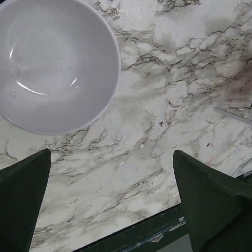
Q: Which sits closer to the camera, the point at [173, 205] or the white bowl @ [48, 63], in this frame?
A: white bowl @ [48, 63]
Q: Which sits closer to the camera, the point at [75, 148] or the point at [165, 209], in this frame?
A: point at [75, 148]
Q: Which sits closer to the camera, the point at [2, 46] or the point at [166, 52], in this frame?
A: point at [2, 46]
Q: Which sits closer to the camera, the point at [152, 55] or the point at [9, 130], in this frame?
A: point at [9, 130]
